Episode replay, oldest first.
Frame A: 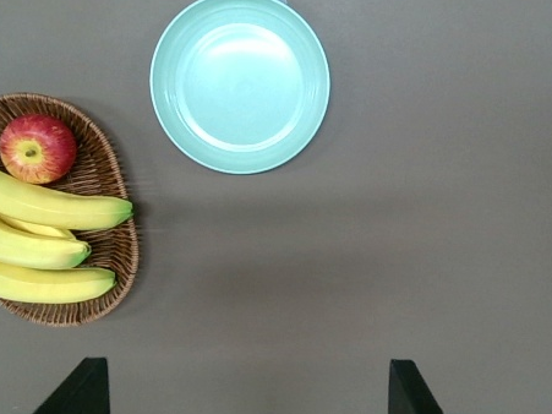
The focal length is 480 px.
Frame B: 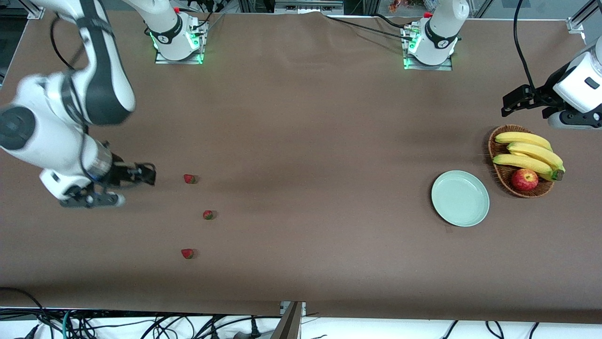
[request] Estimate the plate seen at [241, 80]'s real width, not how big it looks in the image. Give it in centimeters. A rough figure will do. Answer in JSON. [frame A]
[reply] {"estimate_cm": 20}
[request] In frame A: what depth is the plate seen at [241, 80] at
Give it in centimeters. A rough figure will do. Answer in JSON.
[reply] {"estimate_cm": 54}
